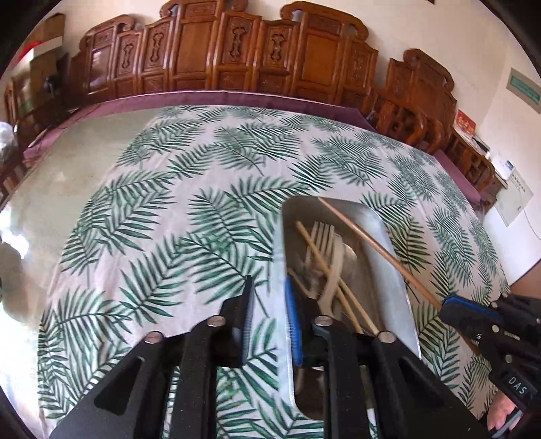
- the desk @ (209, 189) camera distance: 27.8 cm.
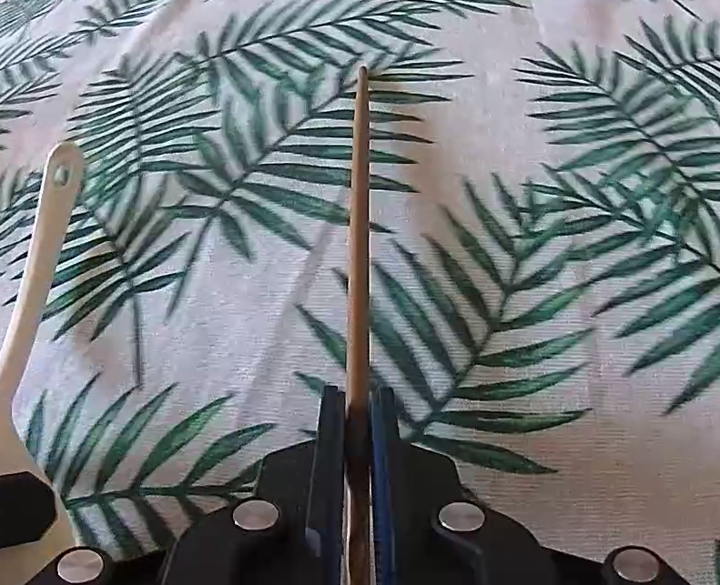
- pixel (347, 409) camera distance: 11.9 cm.
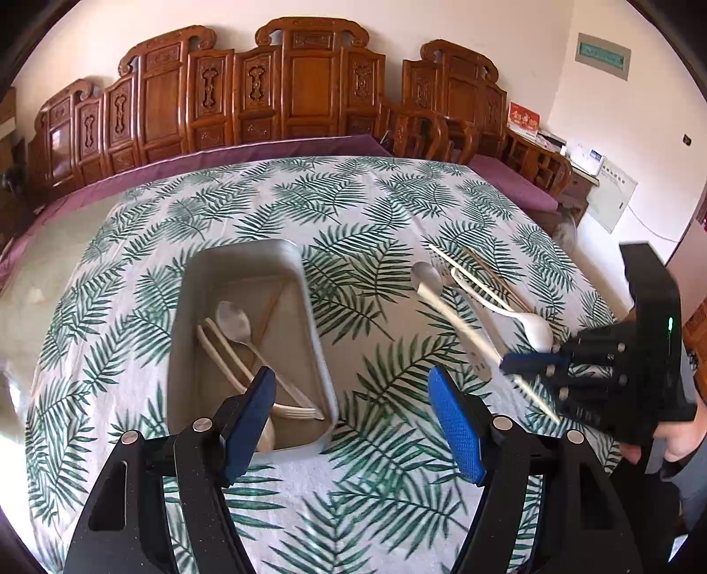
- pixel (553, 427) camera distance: 21.0 cm.
